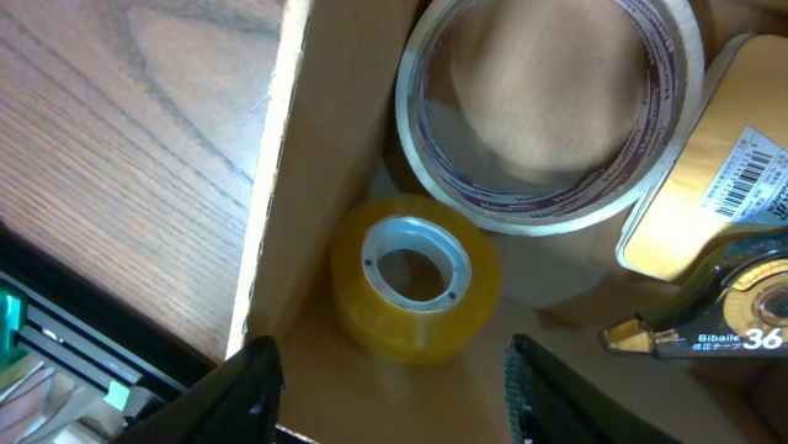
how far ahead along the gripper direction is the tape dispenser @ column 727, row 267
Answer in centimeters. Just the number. 3.6
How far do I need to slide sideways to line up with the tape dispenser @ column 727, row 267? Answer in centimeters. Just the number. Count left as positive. -10.6
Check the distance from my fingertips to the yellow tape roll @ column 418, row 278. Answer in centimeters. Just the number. 5.9
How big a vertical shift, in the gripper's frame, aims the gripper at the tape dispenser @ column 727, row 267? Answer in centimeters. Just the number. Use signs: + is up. +0.6
